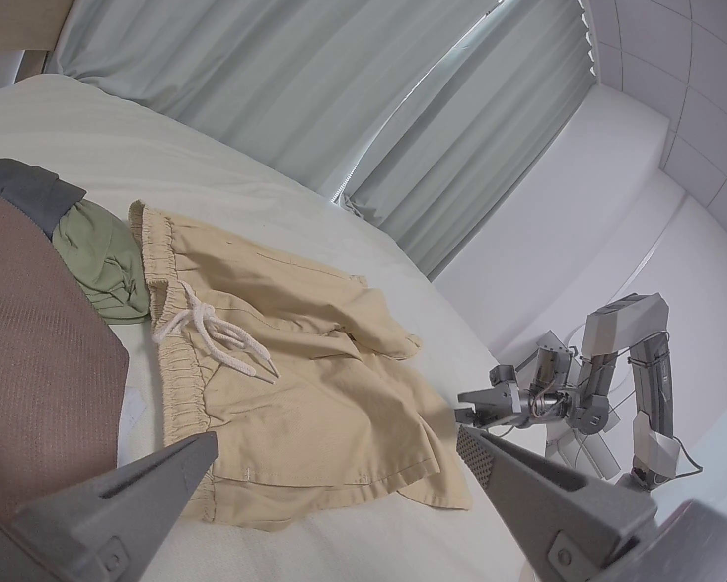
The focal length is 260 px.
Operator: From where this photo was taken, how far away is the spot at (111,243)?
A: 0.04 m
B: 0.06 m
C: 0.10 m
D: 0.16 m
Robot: D
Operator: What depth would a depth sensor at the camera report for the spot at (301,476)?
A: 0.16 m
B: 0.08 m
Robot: A
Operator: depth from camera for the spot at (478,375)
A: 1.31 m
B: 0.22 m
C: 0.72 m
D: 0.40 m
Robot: C
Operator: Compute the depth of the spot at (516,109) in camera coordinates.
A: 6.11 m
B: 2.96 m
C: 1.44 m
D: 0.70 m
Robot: C
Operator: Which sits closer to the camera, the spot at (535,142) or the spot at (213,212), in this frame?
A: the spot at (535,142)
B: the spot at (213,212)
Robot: B
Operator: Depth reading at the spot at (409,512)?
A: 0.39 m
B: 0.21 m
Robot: B
